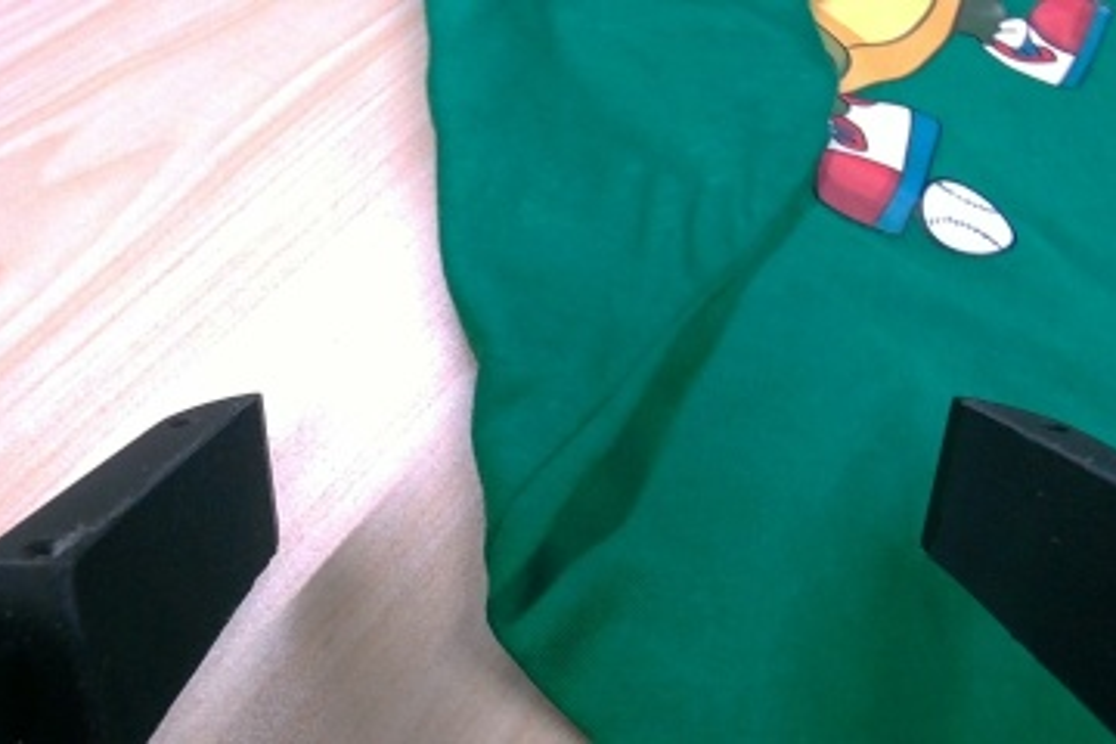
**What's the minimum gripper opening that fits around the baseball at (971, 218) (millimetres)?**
18mm

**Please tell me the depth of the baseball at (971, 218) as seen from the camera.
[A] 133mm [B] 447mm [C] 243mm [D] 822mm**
[A]

